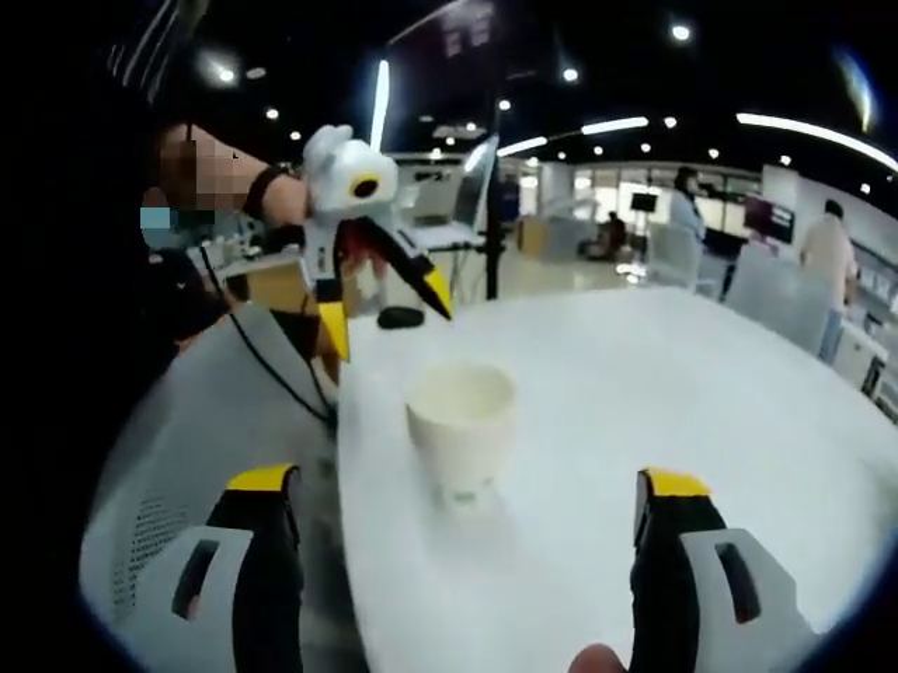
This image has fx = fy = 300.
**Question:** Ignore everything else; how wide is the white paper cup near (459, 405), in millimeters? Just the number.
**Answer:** 63

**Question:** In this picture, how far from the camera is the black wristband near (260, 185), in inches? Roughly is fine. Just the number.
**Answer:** 9

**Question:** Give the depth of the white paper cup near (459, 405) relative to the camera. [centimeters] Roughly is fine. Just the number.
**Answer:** 19

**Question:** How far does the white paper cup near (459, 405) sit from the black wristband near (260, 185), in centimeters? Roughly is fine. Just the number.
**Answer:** 29

